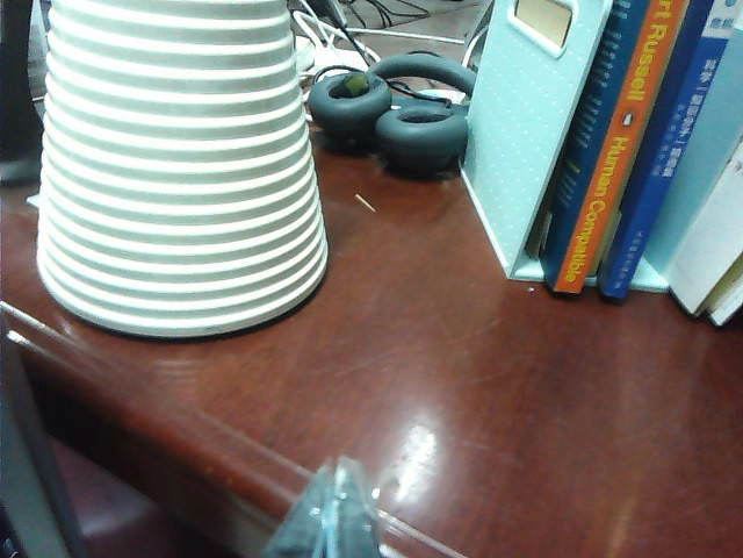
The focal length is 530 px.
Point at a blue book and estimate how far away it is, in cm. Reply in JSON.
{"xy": [705, 31], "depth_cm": 26.1}
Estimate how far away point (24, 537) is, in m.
0.215
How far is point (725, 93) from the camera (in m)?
0.332
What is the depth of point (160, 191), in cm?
24.0
